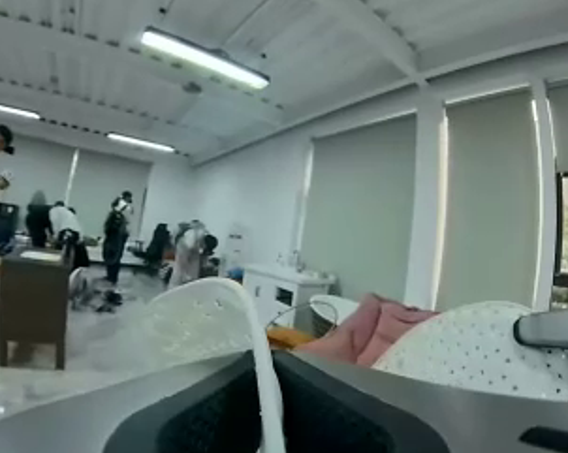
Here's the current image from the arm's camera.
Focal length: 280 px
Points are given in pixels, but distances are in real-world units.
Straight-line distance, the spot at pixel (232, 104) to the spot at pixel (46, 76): 2.8 metres.
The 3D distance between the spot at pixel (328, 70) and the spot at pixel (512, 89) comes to 1.8 metres.
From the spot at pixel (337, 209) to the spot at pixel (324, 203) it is 0.2 metres.
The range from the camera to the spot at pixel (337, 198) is 3.4 metres.
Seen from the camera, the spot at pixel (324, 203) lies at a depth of 3.5 metres.
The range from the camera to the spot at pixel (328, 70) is 2.8 metres.
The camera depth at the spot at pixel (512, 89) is 2.0 metres.
